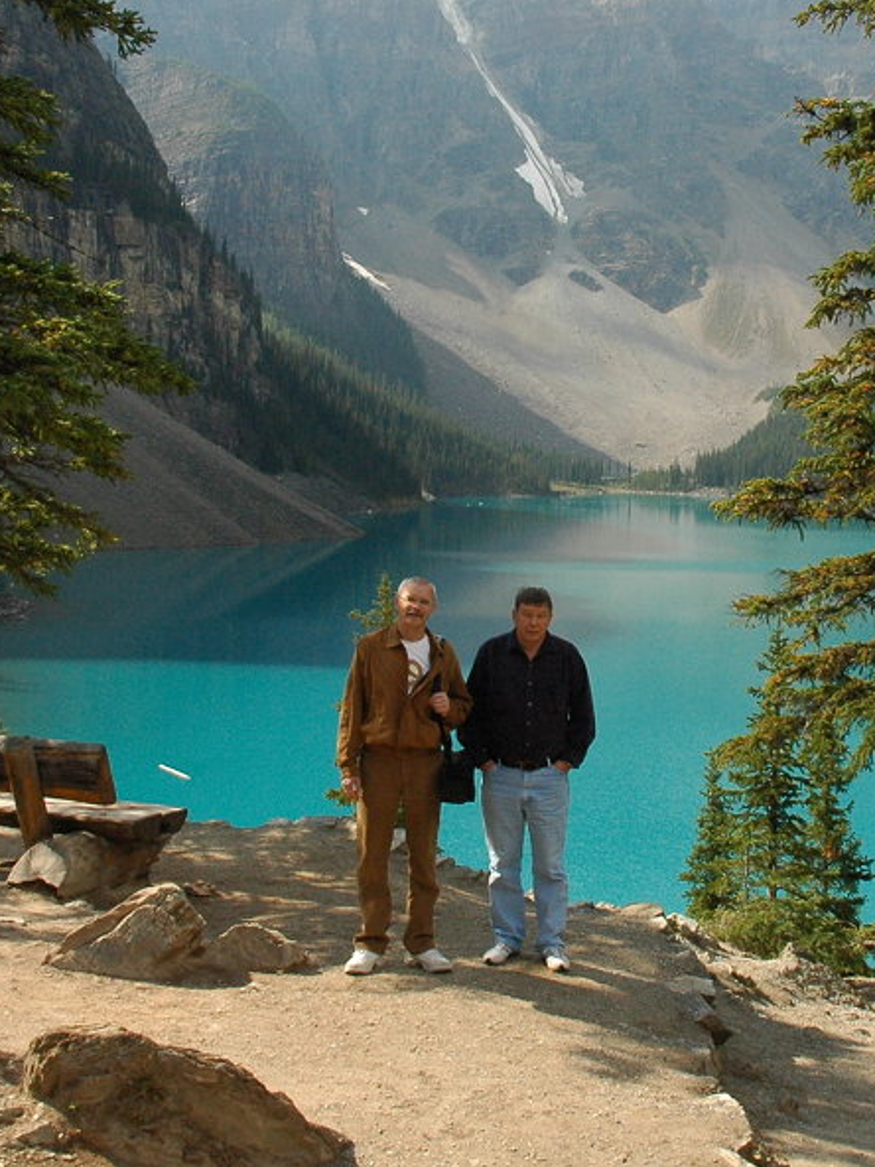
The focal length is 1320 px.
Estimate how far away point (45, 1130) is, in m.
5.27
